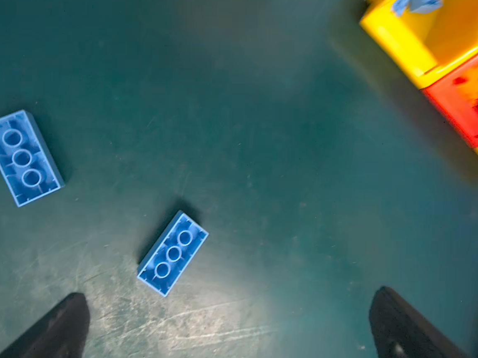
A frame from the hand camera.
[request] Should someone behind the camera, looking the same way, grab the yellow bin at (430, 42) with their left or right hand if they want to reach across their body?
[reply] left
[request] Suppose a sheet of paper hides the photo's right half. Would most of the blue brick at (11, 134) be hidden?
[reply] no
[request] If the camera were rotated 180 degrees about its viewing axis, would the blue brick at (11, 134) appear to the right of the gripper?
[reply] yes
[request] Scanning the photo from its left edge to its right, does the centre come before or after the yellow bin at (430, 42)?
[reply] before
